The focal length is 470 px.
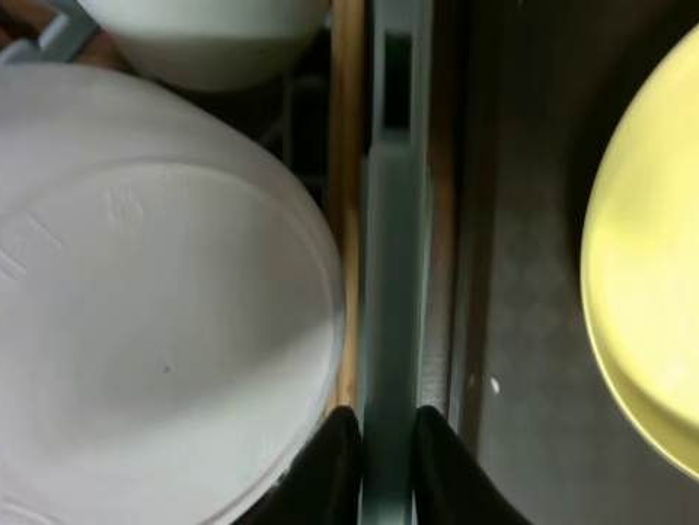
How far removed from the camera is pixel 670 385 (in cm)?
17.4

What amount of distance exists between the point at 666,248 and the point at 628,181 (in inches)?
1.14

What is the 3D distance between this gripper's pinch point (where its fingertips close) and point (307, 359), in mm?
35

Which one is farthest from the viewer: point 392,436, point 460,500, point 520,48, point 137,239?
point 520,48

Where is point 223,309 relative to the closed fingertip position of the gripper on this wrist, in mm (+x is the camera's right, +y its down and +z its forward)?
(-36, -22, 24)

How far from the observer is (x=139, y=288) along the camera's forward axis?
0.115 m

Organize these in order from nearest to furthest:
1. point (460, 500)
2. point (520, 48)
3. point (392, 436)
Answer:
1. point (460, 500)
2. point (392, 436)
3. point (520, 48)

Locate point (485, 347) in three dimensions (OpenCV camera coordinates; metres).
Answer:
(0.053, 0.033, 0.180)

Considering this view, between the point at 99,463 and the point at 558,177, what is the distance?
0.542 ft

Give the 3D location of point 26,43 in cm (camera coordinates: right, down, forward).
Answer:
(-10.7, -7.3, 16.3)

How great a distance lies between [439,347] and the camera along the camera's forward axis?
7.14 inches

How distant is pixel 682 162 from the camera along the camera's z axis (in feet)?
0.523

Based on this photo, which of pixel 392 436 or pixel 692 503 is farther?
pixel 692 503

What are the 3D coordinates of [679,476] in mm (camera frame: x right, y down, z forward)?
(131, 85, 178)

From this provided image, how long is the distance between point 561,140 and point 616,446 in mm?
121

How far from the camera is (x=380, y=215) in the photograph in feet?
0.271

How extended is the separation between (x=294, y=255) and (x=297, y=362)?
28 mm

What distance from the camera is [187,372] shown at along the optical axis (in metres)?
0.118

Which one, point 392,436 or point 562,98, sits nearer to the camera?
point 392,436

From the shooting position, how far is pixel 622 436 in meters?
0.179

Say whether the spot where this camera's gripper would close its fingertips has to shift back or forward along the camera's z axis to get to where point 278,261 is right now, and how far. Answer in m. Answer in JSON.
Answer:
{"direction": "forward", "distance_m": 0.026}

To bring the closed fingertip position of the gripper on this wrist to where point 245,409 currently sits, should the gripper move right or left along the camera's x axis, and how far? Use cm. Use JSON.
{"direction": "left", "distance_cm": 3.1}

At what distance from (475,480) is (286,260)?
0.243ft

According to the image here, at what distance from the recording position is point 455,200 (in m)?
0.173

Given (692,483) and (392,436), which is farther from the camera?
(692,483)

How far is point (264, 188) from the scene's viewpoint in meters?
0.119

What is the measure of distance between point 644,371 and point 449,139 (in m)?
0.116
